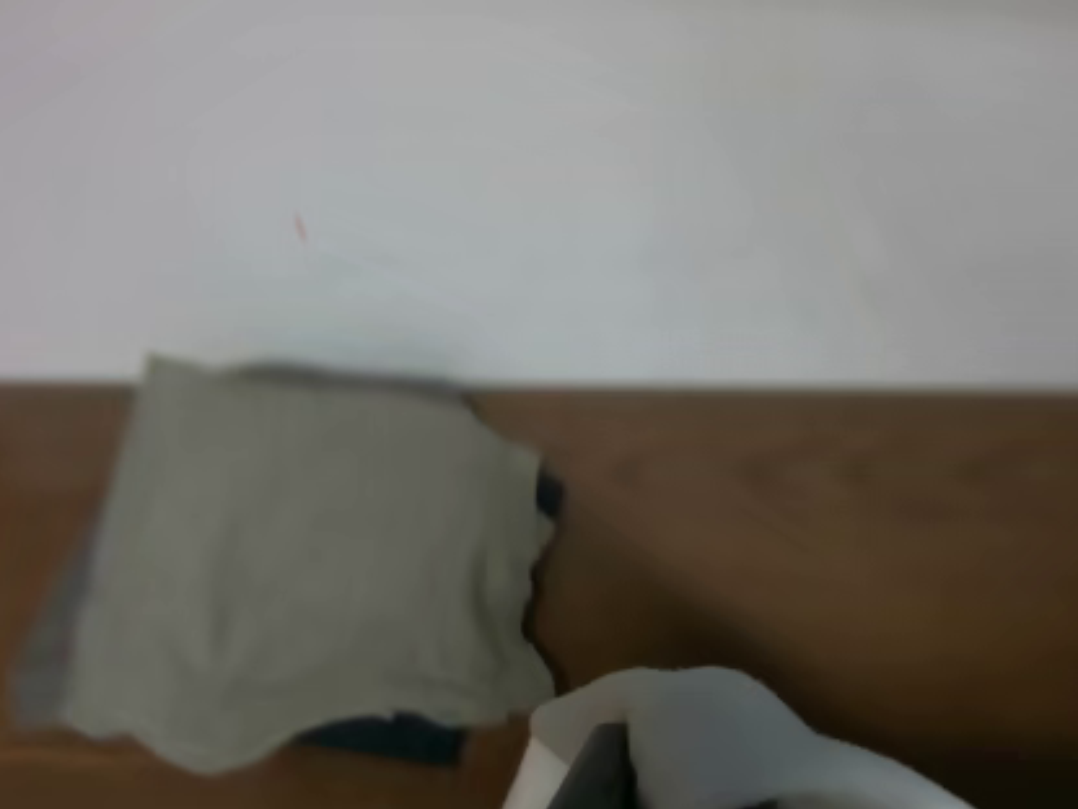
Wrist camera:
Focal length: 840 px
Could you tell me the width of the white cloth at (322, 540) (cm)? Probably around 27.2 centimeters.
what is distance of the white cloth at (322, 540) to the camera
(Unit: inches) Approximately 21.9 inches.
